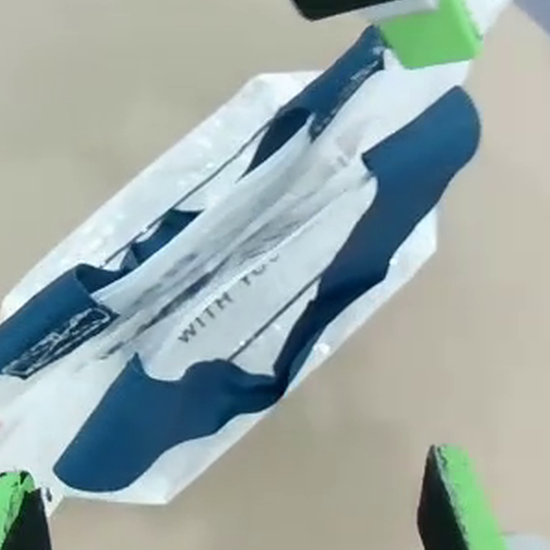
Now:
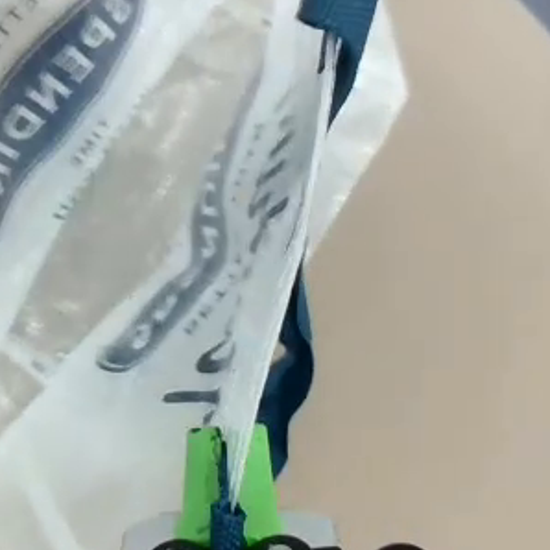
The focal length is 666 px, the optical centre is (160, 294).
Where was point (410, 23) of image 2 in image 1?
hidden
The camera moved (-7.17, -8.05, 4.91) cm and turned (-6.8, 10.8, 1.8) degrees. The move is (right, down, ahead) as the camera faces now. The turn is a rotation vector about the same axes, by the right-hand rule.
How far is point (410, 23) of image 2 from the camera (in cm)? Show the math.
Match in image 1: hidden, so can't triangulate
Estimated depth ~ 38.9 cm
